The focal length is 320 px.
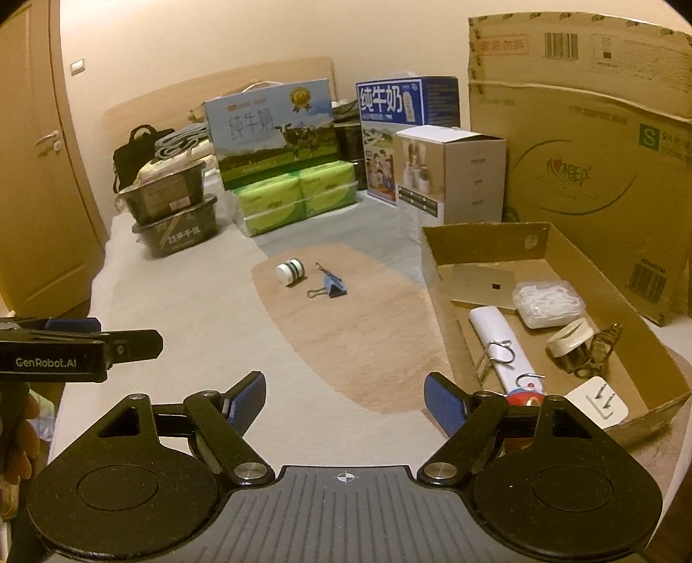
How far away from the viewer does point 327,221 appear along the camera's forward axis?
2.125 ft

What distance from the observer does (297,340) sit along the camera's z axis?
37.4cm

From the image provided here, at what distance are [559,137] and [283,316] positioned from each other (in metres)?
0.455

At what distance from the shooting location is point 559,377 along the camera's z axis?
27.3 cm

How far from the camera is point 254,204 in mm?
598

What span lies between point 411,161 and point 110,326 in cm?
56.0

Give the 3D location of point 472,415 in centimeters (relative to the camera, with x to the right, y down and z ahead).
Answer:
(3.4, 3.1, 7.9)

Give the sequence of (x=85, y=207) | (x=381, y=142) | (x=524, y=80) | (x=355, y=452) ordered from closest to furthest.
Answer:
(x=355, y=452)
(x=524, y=80)
(x=381, y=142)
(x=85, y=207)

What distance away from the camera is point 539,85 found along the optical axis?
31.7cm

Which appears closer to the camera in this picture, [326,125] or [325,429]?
[325,429]

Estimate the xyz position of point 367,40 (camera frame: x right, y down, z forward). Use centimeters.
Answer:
(11.9, -134.7, 128.3)

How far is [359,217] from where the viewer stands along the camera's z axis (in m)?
0.646

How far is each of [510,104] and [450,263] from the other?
27.3 centimetres

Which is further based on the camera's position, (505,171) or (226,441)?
(505,171)

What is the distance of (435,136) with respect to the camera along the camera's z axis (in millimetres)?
409

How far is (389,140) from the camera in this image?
599 millimetres

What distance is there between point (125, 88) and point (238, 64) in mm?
639

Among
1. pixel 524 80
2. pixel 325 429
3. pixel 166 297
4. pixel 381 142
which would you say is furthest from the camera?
pixel 381 142

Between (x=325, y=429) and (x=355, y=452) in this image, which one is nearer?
(x=355, y=452)

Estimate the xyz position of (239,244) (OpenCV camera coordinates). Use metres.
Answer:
(-0.209, -0.109, 0.610)

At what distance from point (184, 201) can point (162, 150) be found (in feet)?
2.268

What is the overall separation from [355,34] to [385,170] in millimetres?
1323

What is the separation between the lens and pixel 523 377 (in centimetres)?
27.1
